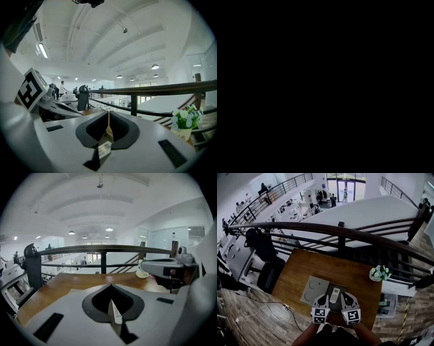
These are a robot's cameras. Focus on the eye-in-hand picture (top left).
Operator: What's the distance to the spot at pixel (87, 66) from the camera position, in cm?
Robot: Maybe 436.7 cm.
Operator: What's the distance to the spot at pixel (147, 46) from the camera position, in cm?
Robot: Maybe 235.8 cm.
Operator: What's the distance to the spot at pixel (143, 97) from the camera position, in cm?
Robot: Maybe 665.2 cm.
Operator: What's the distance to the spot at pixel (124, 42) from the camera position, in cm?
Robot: Maybe 248.9 cm.
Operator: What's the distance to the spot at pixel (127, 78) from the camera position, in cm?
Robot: Maybe 706.2 cm.
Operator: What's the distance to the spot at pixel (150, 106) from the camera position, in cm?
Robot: Maybe 136.0 cm.
